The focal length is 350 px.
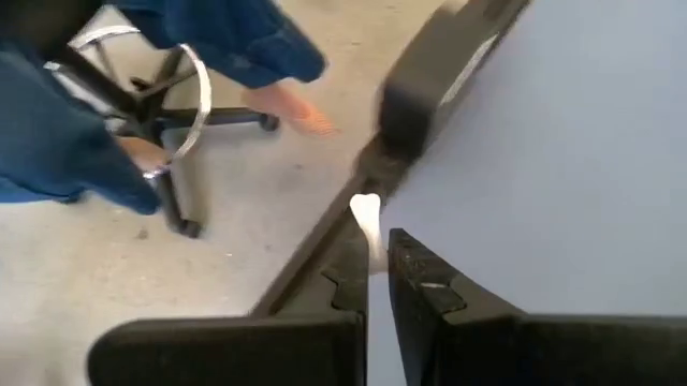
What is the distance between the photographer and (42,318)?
0.94 metres

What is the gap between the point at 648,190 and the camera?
0.568 ft

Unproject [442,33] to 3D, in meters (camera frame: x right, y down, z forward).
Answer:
(0.039, -0.061, 0.133)

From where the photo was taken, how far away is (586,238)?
168 mm

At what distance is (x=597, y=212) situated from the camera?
0.560ft

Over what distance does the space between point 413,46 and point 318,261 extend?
0.332ft

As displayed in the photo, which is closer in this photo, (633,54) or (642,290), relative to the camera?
(642,290)

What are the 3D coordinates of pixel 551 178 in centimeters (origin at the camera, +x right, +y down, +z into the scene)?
(10.6, -0.7, 17.6)

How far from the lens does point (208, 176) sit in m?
1.02

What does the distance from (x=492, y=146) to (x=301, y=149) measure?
0.88 metres

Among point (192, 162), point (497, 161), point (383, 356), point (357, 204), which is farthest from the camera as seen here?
point (192, 162)

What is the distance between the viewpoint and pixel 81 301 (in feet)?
3.09

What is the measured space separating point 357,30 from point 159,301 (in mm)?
995

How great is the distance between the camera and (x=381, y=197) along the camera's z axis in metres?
0.17

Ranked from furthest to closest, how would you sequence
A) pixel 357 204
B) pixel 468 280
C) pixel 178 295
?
pixel 178 295, pixel 357 204, pixel 468 280

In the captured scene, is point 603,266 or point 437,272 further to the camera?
point 603,266

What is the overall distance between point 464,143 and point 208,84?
1026 millimetres

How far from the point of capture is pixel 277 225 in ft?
3.23

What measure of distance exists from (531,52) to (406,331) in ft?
0.60

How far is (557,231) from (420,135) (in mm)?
86

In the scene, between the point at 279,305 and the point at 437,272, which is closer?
the point at 437,272

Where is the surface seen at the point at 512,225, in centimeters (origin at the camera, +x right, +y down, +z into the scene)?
(8.4, 1.6, 17.0)

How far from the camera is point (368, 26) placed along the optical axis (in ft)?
3.67
